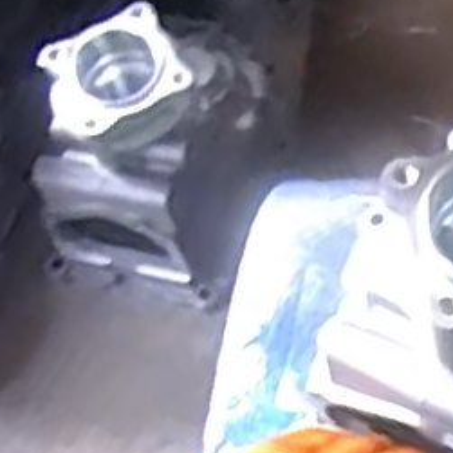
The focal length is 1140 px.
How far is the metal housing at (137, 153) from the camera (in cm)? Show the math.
Endpoints: (148, 3), (148, 281)
Actual size: about 22.4 cm
Size in the image = 281 - 3 = 278 px
Depth = focal length * actual size / size in the image = 1140 * 22.4 / 278 = 91.9 cm
